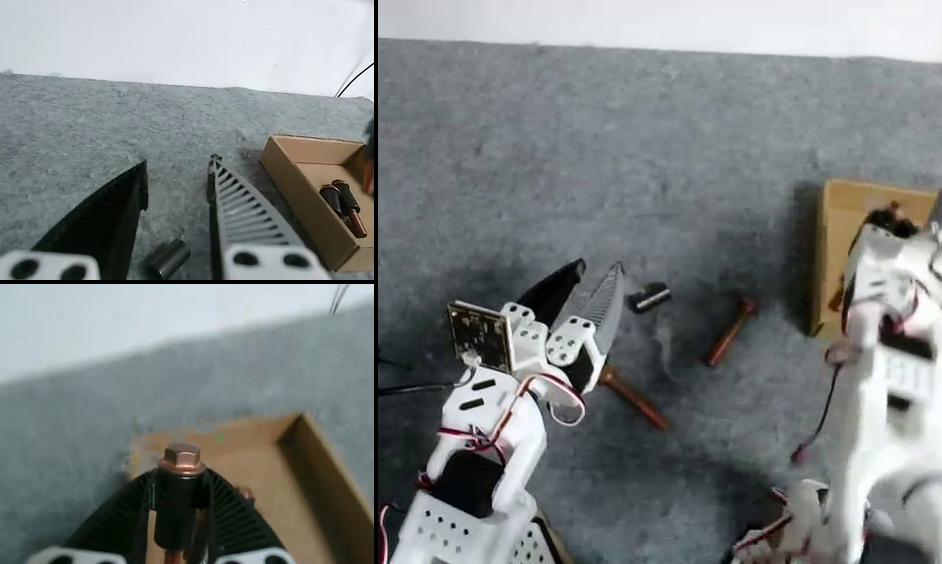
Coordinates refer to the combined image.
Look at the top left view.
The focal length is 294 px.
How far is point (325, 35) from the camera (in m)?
0.550
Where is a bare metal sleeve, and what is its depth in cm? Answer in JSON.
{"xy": [166, 259], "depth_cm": 21.7}
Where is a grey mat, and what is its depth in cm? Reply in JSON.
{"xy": [53, 137], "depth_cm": 32.1}
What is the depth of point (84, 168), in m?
0.292
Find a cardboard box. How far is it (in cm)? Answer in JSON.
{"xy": [295, 172], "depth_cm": 30.7}
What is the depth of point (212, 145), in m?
0.373
